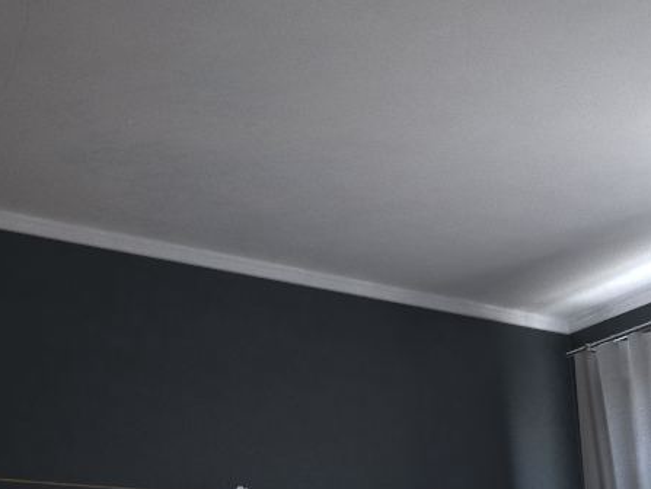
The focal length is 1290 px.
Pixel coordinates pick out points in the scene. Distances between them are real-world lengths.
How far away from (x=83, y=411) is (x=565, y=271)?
1.99 metres

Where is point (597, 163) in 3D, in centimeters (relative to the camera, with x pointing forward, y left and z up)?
(418, -89, 27)

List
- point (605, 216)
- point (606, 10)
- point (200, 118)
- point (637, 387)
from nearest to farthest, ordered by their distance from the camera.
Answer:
point (606, 10) < point (200, 118) < point (605, 216) < point (637, 387)

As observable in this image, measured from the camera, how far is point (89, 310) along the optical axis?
4.49 metres

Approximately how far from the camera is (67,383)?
4.35 meters

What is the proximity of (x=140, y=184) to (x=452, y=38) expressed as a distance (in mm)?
1279

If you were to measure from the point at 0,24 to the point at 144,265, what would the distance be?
4.94 feet

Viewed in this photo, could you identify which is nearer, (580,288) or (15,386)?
(15,386)

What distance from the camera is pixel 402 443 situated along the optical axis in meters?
5.05

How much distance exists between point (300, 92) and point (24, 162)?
0.95 meters

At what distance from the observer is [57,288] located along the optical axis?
4.45m

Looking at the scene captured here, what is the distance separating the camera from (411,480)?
197 inches

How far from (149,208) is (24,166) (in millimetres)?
489

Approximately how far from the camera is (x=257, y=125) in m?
3.86

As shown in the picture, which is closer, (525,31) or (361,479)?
(525,31)

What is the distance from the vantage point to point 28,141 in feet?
12.9

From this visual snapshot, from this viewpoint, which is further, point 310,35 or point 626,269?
point 626,269

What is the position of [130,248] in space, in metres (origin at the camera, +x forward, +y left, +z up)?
(4.64, 0.69, -0.01)

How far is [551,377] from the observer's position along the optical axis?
562cm

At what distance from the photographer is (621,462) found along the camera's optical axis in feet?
16.8

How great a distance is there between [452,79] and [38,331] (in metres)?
1.67

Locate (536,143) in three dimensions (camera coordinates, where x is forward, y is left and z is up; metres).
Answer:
(4.03, -0.66, 0.32)

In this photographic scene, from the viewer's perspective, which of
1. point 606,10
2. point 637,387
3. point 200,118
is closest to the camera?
point 606,10
